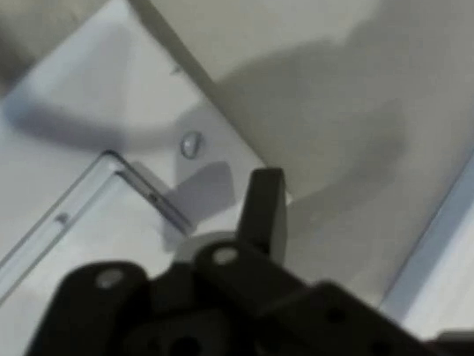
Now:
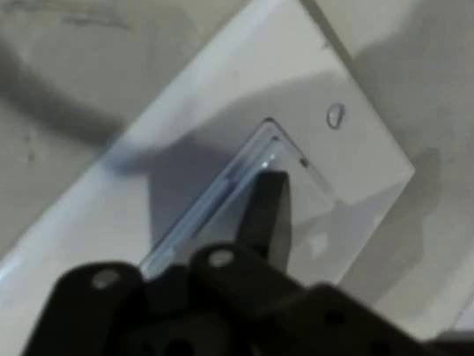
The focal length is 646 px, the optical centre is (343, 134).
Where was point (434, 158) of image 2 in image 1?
[316, 180]
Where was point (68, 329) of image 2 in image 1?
on the gripper
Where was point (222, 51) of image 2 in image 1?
[47, 80]
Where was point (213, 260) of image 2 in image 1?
on the gripper
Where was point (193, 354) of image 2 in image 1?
on the gripper
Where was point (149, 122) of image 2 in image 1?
out of view
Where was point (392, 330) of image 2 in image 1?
on the gripper
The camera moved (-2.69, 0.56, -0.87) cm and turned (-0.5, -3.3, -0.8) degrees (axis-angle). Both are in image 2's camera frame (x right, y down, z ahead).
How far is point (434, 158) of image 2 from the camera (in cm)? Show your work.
Match in image 1: (316, 180)
Lens distortion: small
With the camera's turn undone = (316, 180) rotated by (0.5, 3.3, 0.8) degrees = (353, 174)
Disparity in x = 353 − 434 = -81 px
Pixels from centre = 353 − 343 = 10 px
Depth = (focal length × move right − pixels from centre × move ahead) / disparity = (646 × (-2.69) − 10 × (-0.87)) / (-81) = (-1737.74 − (-8.7)) / (-81) = -1729.04 / (-81) = 21.3 cm
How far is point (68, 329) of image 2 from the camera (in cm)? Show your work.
Match in image 1: it moves with the camera, so can't triangulate
Depth by eye ≈ 9.5 cm
